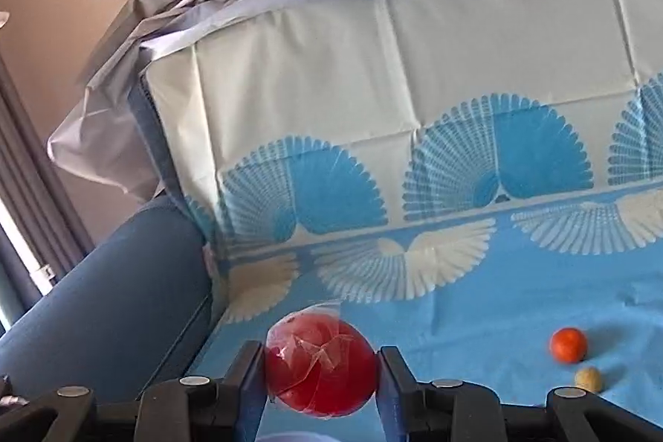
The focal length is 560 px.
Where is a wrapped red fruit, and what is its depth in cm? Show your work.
Pixel: (320, 364)
Edges: (321, 312), (321, 417)
Span in the image = 417 − 312 = 105 px
True span ≈ 2.5 cm
Distance = focal length × true span ÷ span in the image = 560 × 2.5 ÷ 105 = 13.3 cm
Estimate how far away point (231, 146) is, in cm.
82.5
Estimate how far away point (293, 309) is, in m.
0.772
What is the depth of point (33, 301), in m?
1.067
